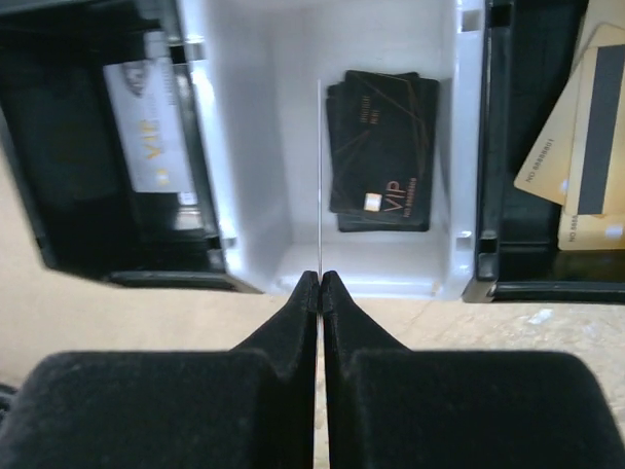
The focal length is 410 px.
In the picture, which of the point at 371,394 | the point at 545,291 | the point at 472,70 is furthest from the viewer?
the point at 545,291

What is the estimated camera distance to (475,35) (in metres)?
0.145

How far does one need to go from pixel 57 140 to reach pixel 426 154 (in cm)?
21.8

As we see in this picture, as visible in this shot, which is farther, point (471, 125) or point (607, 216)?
point (607, 216)

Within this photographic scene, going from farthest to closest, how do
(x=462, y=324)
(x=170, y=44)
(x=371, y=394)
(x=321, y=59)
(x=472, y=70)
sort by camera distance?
(x=462, y=324) > (x=321, y=59) > (x=170, y=44) > (x=472, y=70) > (x=371, y=394)

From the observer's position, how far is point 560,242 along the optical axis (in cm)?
22.7

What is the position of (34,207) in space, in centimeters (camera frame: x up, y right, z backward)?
(1.5, -15.6, -22.8)

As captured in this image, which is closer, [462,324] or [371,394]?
[371,394]

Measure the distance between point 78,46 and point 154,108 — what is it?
0.188ft

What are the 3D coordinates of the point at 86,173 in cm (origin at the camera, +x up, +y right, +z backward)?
(4.0, -14.6, -26.4)

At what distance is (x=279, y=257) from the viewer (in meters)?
0.251

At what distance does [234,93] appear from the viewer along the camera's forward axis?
0.193m

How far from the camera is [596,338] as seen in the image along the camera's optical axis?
256mm

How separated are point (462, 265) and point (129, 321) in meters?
0.290

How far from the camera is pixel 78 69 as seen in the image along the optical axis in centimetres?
25.5

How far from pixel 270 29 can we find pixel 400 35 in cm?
7.3

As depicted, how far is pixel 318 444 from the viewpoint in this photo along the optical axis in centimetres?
10.3

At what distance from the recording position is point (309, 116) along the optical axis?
244mm

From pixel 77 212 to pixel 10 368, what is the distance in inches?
10.73

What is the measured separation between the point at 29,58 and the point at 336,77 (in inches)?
6.68

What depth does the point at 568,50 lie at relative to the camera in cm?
20.1

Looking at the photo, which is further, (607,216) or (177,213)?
(177,213)

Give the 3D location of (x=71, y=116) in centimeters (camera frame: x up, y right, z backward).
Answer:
(7.2, -14.9, -25.0)
